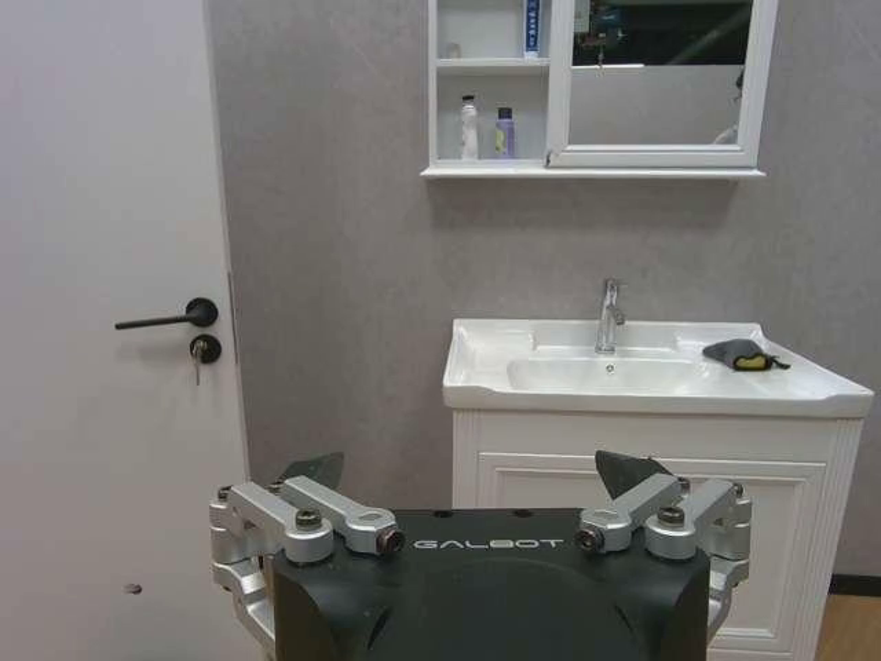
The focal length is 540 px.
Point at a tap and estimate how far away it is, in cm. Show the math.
Position in the image: (613, 317)
Edges: (607, 353), (617, 280)
Size in the image = √((617 − 607)² + (353 − 280)²) = 74 px
Actual size ≈ 18.8 cm
Depth = focal length × actual size ÷ size in the image = 540 × 18.8 ÷ 74 = 137.2 cm
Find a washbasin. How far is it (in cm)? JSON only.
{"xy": [505, 364], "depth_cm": 133.0}
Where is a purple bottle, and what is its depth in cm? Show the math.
Position in the image: (505, 150)
Edges: (505, 108), (505, 157)
Size in the image = 157 − 108 = 49 px
Actual size ≈ 11.7 cm
Depth = focal length × actual size ÷ size in the image = 540 × 11.7 ÷ 49 = 128.9 cm
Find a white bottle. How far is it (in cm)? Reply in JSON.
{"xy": [470, 110], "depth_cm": 128.0}
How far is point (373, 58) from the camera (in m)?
1.337
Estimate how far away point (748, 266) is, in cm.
140.3
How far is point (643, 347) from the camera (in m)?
1.434
